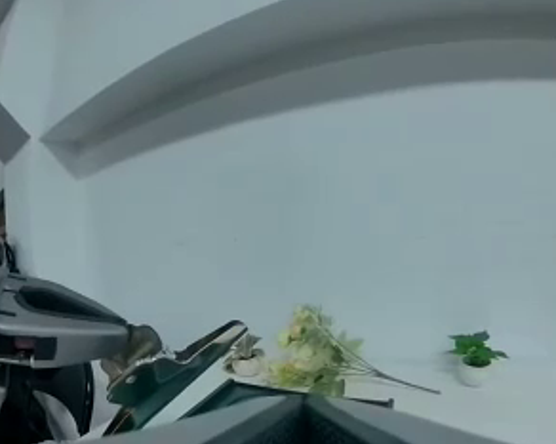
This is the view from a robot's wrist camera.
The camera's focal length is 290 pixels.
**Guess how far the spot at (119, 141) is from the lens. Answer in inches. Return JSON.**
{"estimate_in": 36.9}

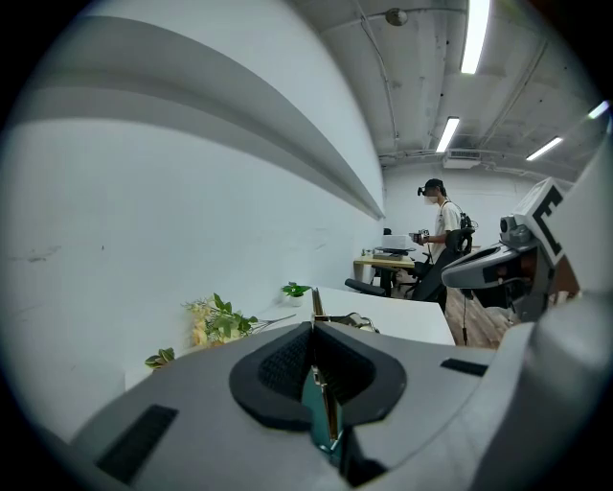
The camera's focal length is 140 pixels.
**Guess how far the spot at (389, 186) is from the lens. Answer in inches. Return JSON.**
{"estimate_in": 144.0}

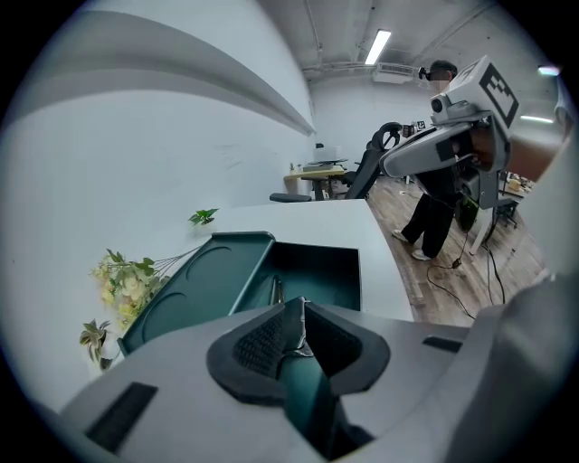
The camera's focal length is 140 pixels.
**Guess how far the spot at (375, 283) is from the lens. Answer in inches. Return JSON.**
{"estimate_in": 7.3}

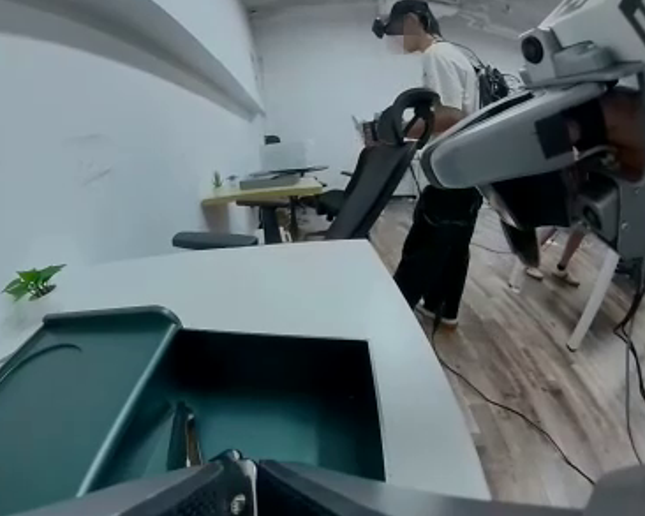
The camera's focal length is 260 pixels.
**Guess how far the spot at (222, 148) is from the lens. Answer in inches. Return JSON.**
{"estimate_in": 70.8}

